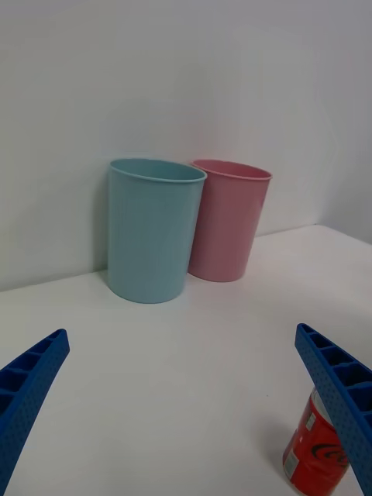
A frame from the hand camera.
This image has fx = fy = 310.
**Estimate the distance that separates the light blue bin near (151, 218) and the pink bin near (232, 204).**
approx. 17.2 centimetres

**nearer the camera? the pink bin near (232, 204) or the light blue bin near (151, 218)**
the light blue bin

**Give me a length estimate for the light blue bin near (151, 218).**
approx. 26.6 centimetres

**Quick one: is the light blue bin near (151, 218) under 8.7 centimetres wide? Reply YES or NO.**
NO

